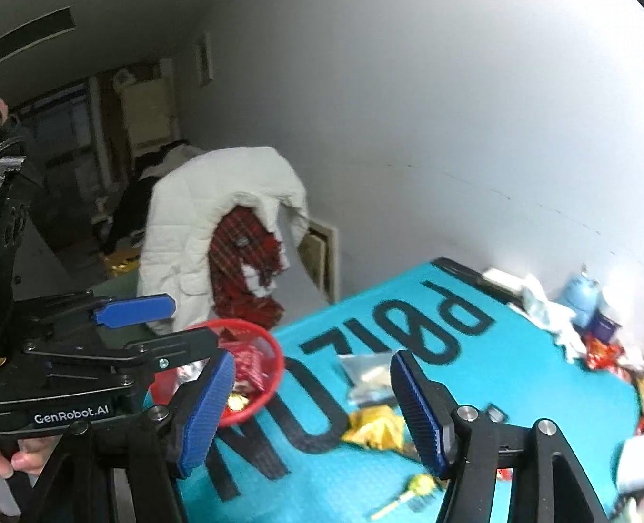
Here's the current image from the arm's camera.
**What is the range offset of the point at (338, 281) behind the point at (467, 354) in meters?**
In this image, the point at (338, 281) is behind the point at (467, 354) by roughly 0.752 meters.

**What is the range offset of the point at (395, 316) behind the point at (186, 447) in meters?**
In this image, the point at (395, 316) is behind the point at (186, 447) by roughly 0.432 meters.

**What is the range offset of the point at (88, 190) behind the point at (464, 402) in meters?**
In this image, the point at (88, 190) is behind the point at (464, 402) by roughly 2.406 meters.

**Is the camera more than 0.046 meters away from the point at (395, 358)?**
yes

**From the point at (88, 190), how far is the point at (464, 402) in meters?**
The point at (464, 402) lies at a distance from the point at (88, 190) of about 4.070 meters.

